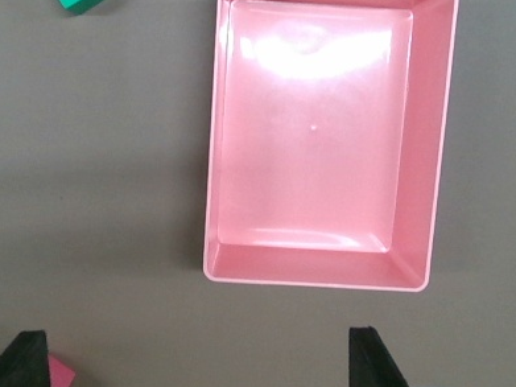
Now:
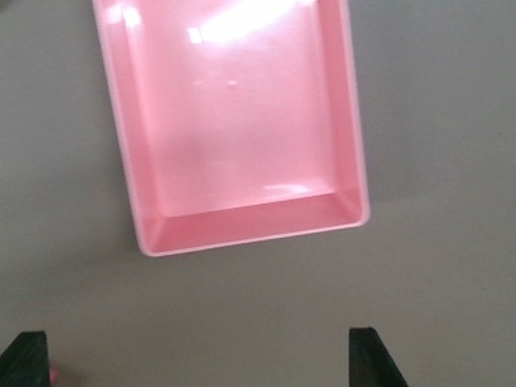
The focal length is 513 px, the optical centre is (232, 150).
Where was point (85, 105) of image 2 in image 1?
[168, 118]
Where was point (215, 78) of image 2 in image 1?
[299, 120]
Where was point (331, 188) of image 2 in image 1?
[386, 249]
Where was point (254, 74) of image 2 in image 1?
[336, 124]
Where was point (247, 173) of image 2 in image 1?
[308, 217]
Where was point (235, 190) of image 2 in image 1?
[293, 231]
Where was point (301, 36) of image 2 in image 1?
[389, 97]
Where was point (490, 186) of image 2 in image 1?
out of view
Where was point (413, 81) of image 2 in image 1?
[486, 162]
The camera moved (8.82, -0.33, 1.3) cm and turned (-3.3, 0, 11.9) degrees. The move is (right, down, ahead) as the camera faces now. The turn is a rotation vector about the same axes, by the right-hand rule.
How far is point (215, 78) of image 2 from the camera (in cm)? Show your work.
Match in image 1: (299, 120)
Lens distortion: small
Corrected for the turn = (299, 120) rotated by (3.3, 0, -11.9) degrees = (289, 77)
Shift in x = 289 − 215 = 74 px
Pixels from centre = 289 − 232 = 57 px
Depth = (focal length × move right − pixels from centre × move ahead) / shift = (513 × 8.82 − 57 × 1.3) / 74 = (4524.66 − 74.1) / 74 = 4450.56 / 74 = 60.1 cm
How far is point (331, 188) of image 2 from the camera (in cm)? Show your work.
Match in image 1: (386, 249)
Lens distortion: small
Corrected for the turn = (386, 249) rotated by (3.3, 0, -11.9) degrees = (399, 185)
Shift in x = 399 − 331 = 68 px
Pixels from centre = 399 − 232 = 167 px
Depth = (focal length × move right − pixels from centre × move ahead) / shift = (513 × 8.82 − 167 × 1.3) / 68 = (4524.66 − 217.1) / 68 = 4307.56 / 68 = 63.3 cm
